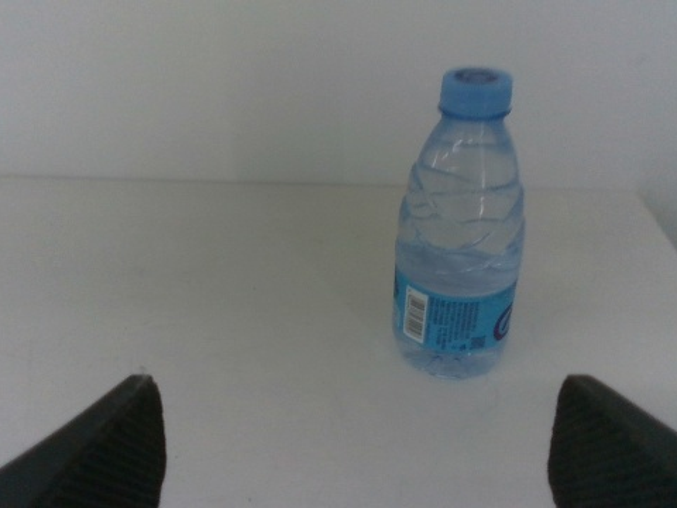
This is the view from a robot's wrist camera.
> Grasp planning: width of the bottle seen at [460, 234]?
2.4 inches
